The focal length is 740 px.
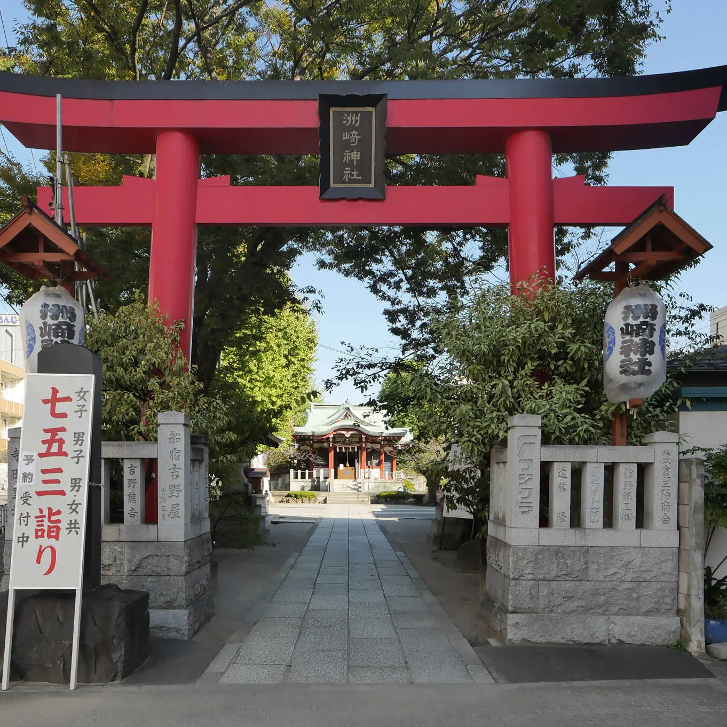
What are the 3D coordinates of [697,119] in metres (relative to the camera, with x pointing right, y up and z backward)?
(4.24, 3.10, -9.41)

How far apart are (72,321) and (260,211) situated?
2.88 m

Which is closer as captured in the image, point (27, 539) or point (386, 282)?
point (27, 539)

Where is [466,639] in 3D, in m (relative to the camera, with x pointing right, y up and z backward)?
(1.05, -2.84, -7.64)

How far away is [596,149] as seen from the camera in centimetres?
1015

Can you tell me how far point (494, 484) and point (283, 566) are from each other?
20.2 ft

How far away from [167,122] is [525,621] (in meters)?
7.15

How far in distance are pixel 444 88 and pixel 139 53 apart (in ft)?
28.8

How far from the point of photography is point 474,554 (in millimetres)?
13053

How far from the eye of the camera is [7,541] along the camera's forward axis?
274 inches

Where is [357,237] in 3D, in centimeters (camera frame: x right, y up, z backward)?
(-13, 263, -1541)

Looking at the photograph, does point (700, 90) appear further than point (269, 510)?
No

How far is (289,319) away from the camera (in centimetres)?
3438

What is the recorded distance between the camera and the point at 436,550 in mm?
15835

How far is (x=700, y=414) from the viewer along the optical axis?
844 centimetres

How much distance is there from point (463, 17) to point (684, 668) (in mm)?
11910

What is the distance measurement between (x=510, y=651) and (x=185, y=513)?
3.41 metres

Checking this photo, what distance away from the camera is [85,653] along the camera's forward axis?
6044 mm

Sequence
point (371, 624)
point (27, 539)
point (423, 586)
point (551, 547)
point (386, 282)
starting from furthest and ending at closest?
point (386, 282) > point (423, 586) > point (371, 624) > point (551, 547) > point (27, 539)

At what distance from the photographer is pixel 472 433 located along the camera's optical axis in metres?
8.09

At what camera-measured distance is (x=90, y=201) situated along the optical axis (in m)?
9.33

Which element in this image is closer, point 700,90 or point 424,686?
point 424,686

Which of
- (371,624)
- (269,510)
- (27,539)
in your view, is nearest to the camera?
(27,539)
